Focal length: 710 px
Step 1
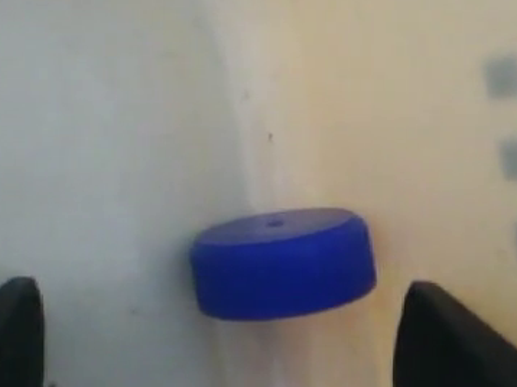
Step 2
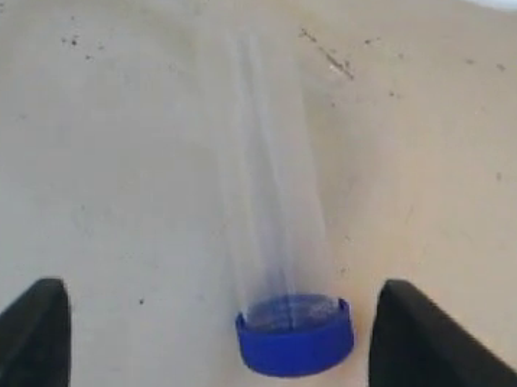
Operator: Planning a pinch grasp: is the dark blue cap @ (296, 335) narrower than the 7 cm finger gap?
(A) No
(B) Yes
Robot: (B)
